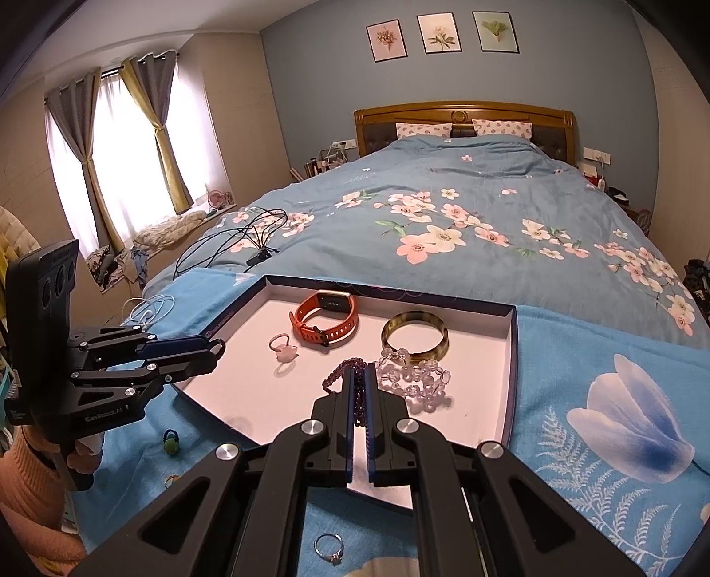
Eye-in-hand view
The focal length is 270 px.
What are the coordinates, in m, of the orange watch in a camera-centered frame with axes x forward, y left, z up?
(0.293, 0.024, 0.006)
